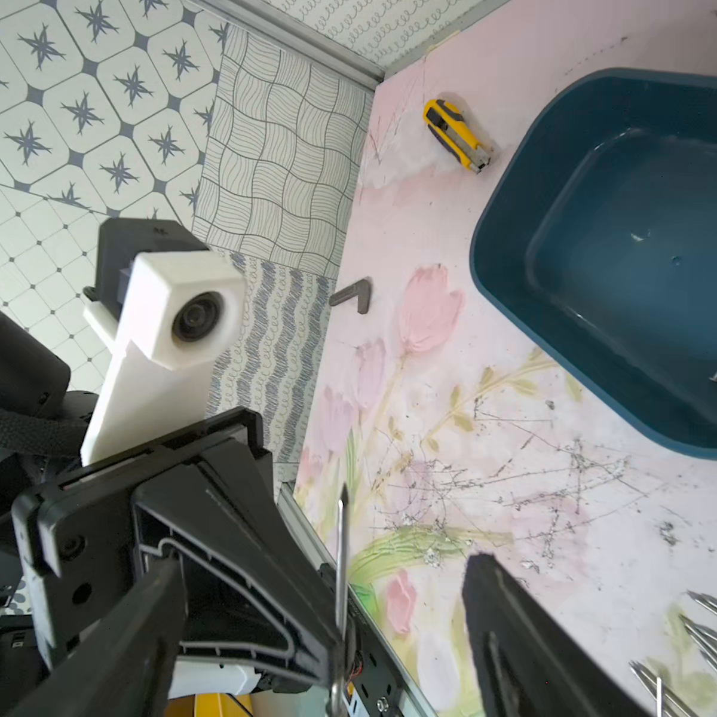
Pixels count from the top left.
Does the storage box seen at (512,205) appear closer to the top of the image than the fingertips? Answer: Yes.
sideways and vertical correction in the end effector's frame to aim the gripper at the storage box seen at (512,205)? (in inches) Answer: Right 6.5 inches, then up 1.5 inches.
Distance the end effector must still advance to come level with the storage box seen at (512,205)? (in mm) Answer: 302 millimetres.
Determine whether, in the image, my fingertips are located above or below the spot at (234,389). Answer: Below.
